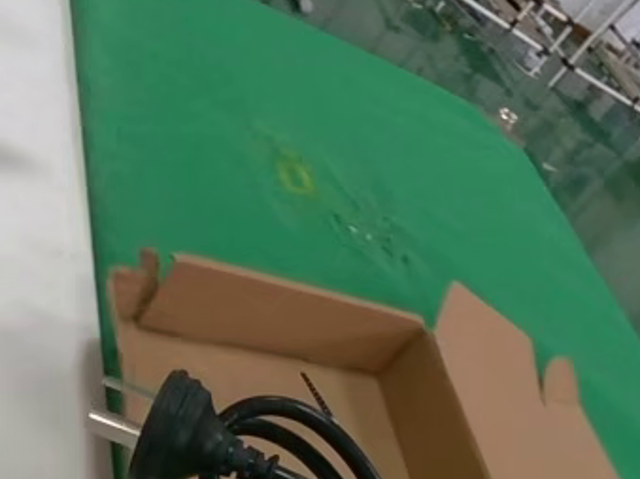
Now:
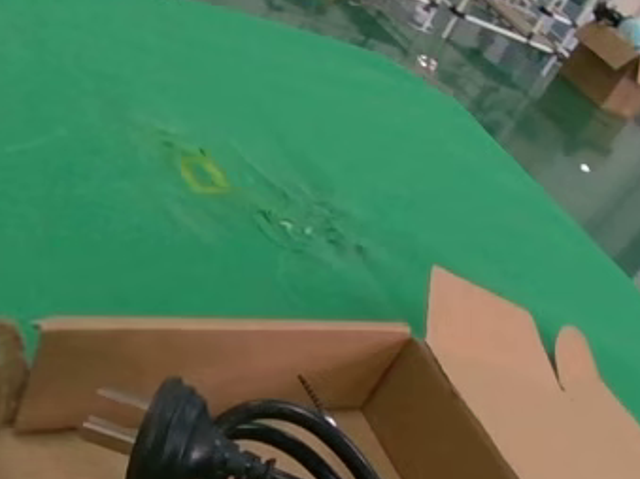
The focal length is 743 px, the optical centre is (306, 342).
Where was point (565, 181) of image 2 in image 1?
[638, 249]
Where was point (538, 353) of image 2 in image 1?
[530, 371]
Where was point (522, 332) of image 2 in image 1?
[519, 350]
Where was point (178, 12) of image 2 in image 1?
[302, 39]
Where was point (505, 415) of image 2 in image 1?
[479, 399]
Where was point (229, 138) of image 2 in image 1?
[322, 152]
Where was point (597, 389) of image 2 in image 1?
[574, 412]
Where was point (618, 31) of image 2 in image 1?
out of view
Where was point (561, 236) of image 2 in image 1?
[585, 288]
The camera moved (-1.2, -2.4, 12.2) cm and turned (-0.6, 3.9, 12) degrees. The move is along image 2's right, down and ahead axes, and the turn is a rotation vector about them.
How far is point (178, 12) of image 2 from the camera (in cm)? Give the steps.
In image 1: (302, 39)
Lens distortion: small
Without the rotation = (302, 39) rotated by (0.6, -3.9, -12) degrees = (187, 41)
Disparity in y = 41 - 12 = 29 px
Pixels from centre = 41 - 342 = -301 px
Depth = (focal length × move down - pixels from centre × move ahead) / disparity = (743 × (-2.4) - (-301) × 12.2) / 29 = (-1783.2 - (-3672.2)) / 29 = 1889 / 29 = 65.1 cm
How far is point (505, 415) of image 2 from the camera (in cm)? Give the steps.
In image 1: (479, 399)
Lens distortion: small
Without the rotation = (479, 399) rotated by (0.6, -3.9, -12) degrees = (434, 359)
Disparity in x = 434 - 505 = -71 px
Pixels from centre = 434 - 306 = 128 px
Depth = (focal length × move right - pixels from centre × move ahead) / disparity = (743 × (-1.2) - 128 × 12.2) / (-71) = (-891.6 - 1561.6) / (-71) = -2453.2 / (-71) = 34.6 cm
